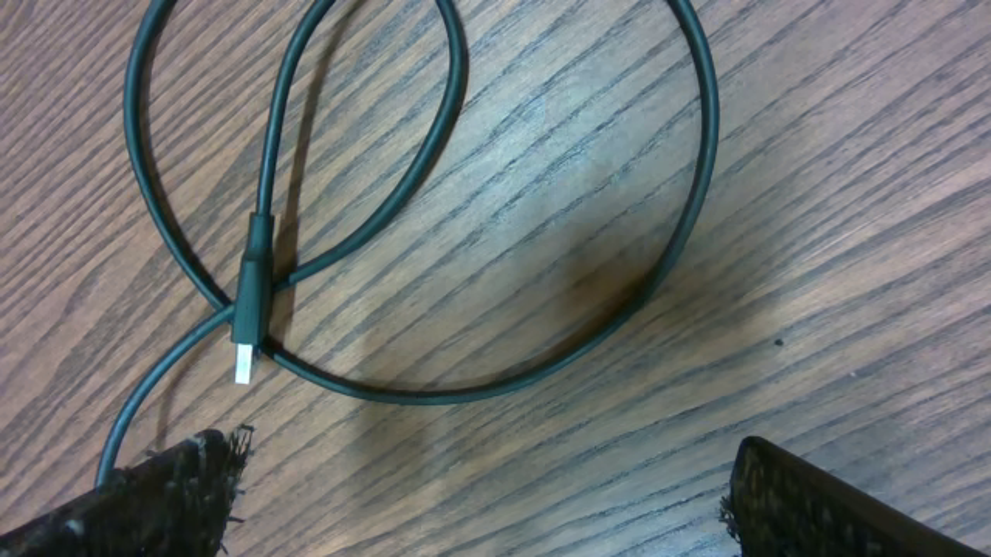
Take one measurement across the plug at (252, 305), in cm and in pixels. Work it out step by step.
Actual size ~ 5.2 cm
Edges: (242, 383), (265, 216)
Size in the image = sqrt((265 - 242)**2 + (383 - 216)**2) = 169 px
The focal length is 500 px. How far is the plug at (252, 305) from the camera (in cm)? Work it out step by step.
Distance = focal length * actual size / size in the image = 500 * 5.2 / 169 = 15.4 cm
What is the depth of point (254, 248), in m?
0.147
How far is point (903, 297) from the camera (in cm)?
12.5
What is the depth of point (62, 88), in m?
0.165
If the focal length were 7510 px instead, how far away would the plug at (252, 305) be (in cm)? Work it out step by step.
Distance = focal length * actual size / size in the image = 7510 * 5.2 / 169 = 231.1 cm
